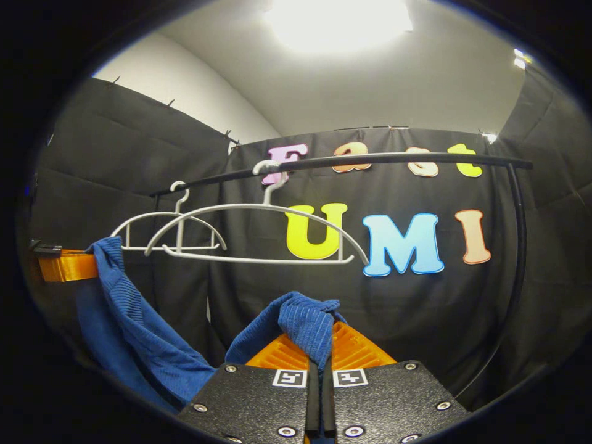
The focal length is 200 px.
what depth is point column 242, row 123 at
Report lengths in cm. No need to be exact. -> The depth is 192 centimeters.
Less than 20 centimeters from the camera: is that where the rail located at column 357, row 159 is? Answer yes or no. -> no
depth from camera for point column 210, row 272
Report lengths in cm. No need to be exact. -> About 106 centimeters from the camera.
